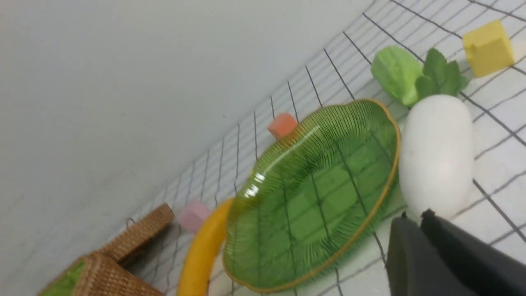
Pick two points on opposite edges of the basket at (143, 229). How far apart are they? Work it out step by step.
Physical size ≈ 4.0 cm
Edges: (131, 224), (145, 243)
Apparent size = sqrt((145 - 131)^2 + (243 - 224)^2) = 24 px
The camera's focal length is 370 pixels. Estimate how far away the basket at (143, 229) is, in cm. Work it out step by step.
Depth = focal length * physical size / apparent size = 370 * 4.0 / 24 = 61.7 cm
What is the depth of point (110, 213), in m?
0.956
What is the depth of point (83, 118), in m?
0.816
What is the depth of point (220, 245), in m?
0.536
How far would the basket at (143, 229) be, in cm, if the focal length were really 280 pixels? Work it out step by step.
Depth = focal length * physical size / apparent size = 280 * 4.0 / 24 = 46.7 cm
